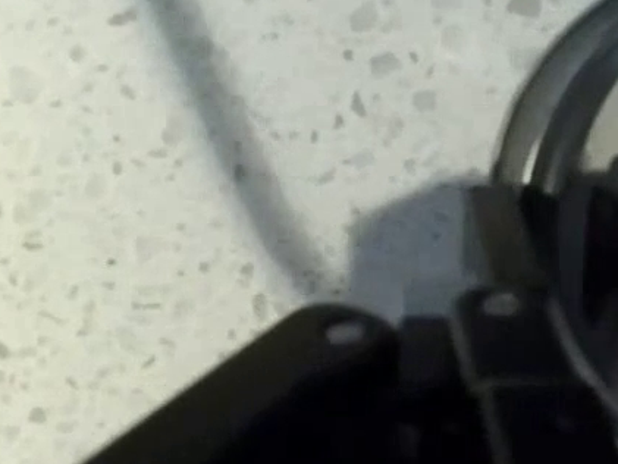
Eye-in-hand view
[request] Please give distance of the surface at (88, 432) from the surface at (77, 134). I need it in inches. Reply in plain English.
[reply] As the crow flies, the surface at (88, 432) to the surface at (77, 134) is 2.0 inches.
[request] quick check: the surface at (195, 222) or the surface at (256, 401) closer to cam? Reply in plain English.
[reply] In the comparison between the surface at (195, 222) and the surface at (256, 401), the closer to the camera is the surface at (256, 401).
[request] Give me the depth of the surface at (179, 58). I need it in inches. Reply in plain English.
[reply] The camera sees the surface at (179, 58) at a depth of 6.9 inches.
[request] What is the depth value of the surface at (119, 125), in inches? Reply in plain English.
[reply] From the viewpoint of this photo, the surface at (119, 125) is 7.0 inches away.
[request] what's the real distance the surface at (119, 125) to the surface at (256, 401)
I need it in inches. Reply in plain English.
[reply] The surface at (256, 401) lies at a distance from the surface at (119, 125) of about 3.2 inches.
